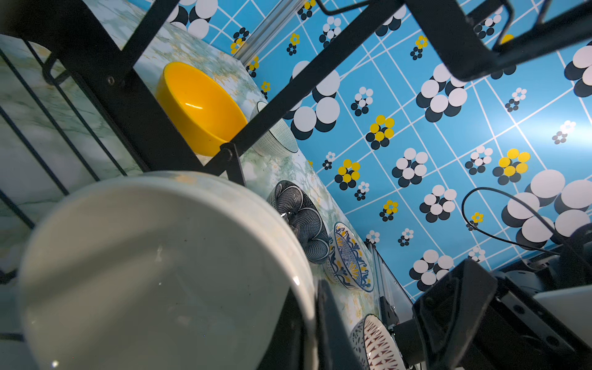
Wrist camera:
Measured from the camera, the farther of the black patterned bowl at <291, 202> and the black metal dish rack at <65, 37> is the black patterned bowl.
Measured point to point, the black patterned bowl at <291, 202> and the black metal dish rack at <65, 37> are 26.9 centimetres apart.
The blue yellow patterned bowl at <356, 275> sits 39.6 centimetres from the camera.
